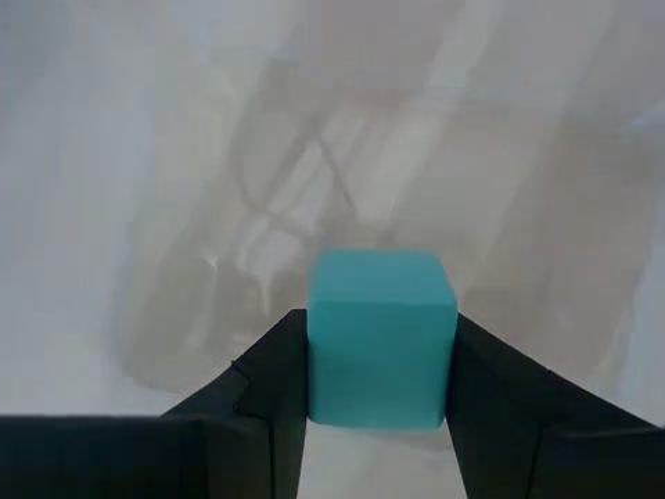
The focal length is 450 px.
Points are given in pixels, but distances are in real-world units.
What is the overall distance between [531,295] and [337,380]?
9.0 cm

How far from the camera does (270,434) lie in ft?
0.200

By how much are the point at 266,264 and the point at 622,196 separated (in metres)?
0.122

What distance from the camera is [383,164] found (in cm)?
15.2

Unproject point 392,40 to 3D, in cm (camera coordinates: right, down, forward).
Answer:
(2.1, -7.1, 15.3)

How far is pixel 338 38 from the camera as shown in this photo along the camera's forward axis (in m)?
0.153

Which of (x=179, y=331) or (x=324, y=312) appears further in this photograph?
(x=179, y=331)

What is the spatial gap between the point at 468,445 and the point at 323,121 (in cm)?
11.0

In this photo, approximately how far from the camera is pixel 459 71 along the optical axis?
0.495 ft

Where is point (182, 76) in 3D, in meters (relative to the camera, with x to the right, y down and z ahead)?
(-0.052, -0.060, 0.155)

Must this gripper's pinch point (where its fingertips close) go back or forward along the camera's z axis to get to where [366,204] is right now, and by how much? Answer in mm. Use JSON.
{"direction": "forward", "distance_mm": 42}

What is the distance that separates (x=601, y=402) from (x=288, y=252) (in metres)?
0.108

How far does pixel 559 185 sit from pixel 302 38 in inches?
3.94

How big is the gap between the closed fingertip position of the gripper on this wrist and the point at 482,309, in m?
0.057

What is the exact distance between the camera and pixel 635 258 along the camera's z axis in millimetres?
148

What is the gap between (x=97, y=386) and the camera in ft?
0.513

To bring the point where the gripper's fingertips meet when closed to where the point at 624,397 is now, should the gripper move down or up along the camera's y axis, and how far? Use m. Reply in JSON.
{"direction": "down", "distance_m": 0.030}

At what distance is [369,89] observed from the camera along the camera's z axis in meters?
0.152

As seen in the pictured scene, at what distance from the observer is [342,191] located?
0.152m

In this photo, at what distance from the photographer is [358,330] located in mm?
87

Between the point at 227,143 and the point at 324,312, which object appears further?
the point at 227,143

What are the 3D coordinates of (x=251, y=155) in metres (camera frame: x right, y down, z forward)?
(-0.028, -0.032, 0.154)

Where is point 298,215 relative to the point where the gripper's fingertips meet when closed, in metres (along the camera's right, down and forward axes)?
(-0.023, -0.032, 0.044)

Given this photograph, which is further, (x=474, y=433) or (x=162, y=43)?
(x=162, y=43)
